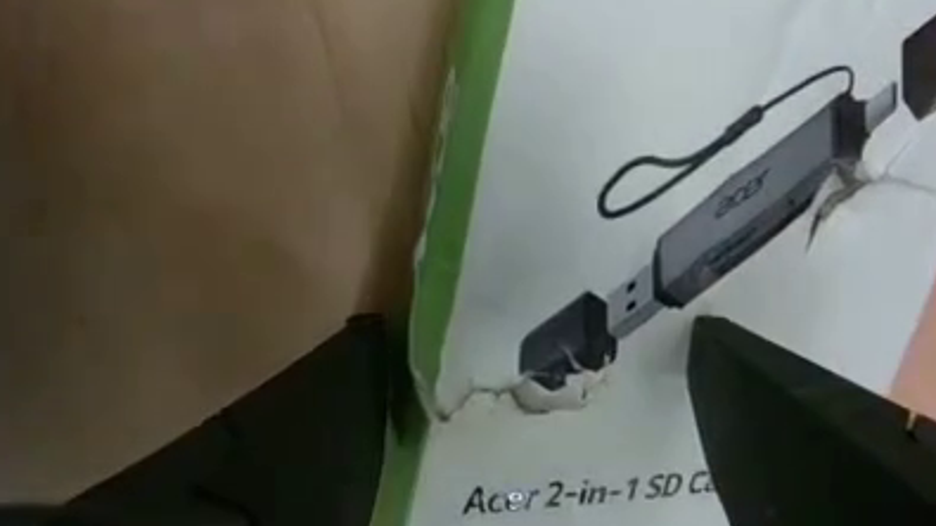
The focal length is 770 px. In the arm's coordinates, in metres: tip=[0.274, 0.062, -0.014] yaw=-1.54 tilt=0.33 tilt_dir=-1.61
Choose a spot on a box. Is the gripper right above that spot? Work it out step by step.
Box: at (747, 138)
Where the gripper would land: (541, 349)
Gap right in the image ≈ 0.023 m
Gap up in the image ≈ 0.031 m
Image right, in the arm's axes = (cos(yaw), sin(yaw)) = (cos(-1.54), sin(-1.54)) = (0.031, -1.000)
Image up, in the arm's axes = (-sin(yaw), cos(yaw)) = (1.000, 0.031)
Move = gap right × image right + gap up × image up = 0.023 × (0.031, -1.000) + 0.031 × (1.000, 0.031) = (0.032, -0.022) m
Target = tip + move = (0.274, 0.062) + (0.032, -0.022) = (0.306, 0.040) m
Length of the move = √(0.032² + (-0.022)²) = 0.039 m
Lined up (within 0.02 m)? 0.039 ≥ 0.02, so no
